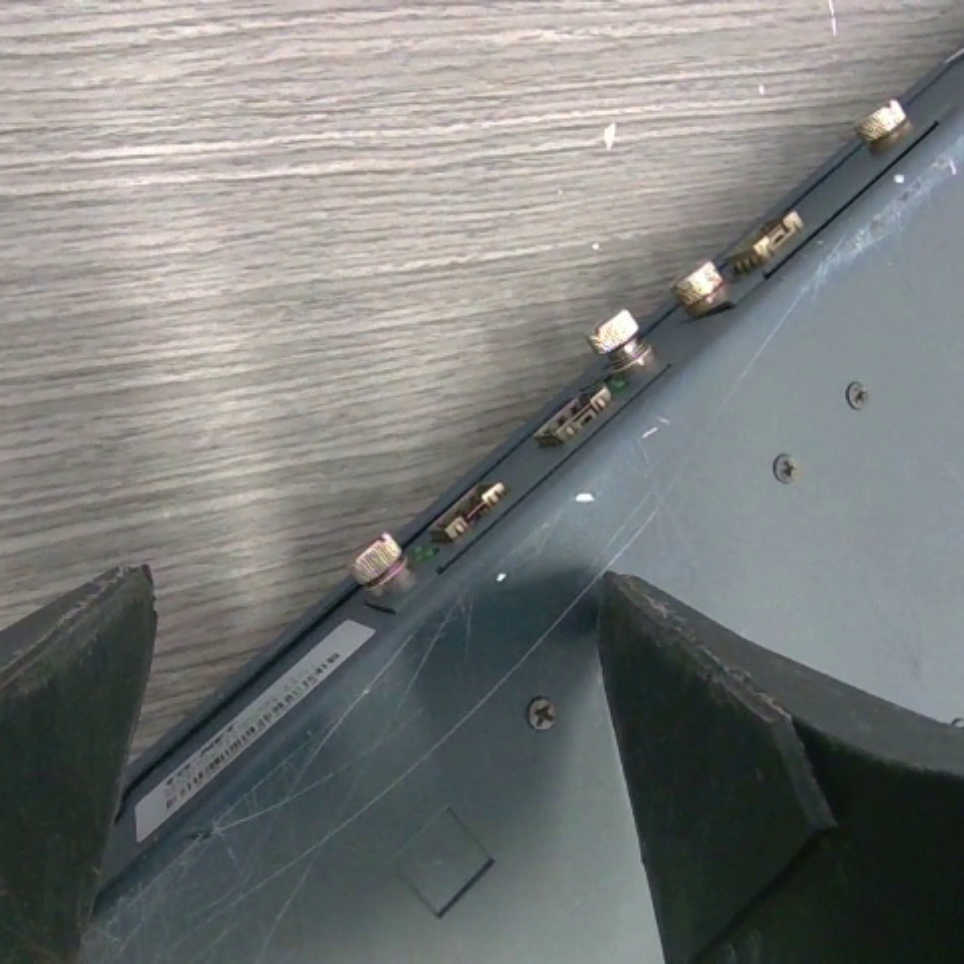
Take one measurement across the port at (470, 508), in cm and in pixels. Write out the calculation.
Physical size ≈ 1.6 cm
Edge pixels: (437, 540), (499, 482)
Size in pixels = √((499 - 437)² + (540 - 482)²) = 85 px
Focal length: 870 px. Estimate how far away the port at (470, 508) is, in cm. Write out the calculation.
Depth = focal length × physical size / size in pixels = 870 × 1.6 / 85 = 16.4 cm
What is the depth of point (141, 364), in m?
0.173
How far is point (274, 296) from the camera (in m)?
0.182
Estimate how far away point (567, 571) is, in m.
0.152
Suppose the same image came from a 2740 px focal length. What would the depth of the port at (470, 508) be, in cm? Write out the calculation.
Depth = focal length × physical size / size in pixels = 2740 × 1.6 / 85 = 51.6 cm
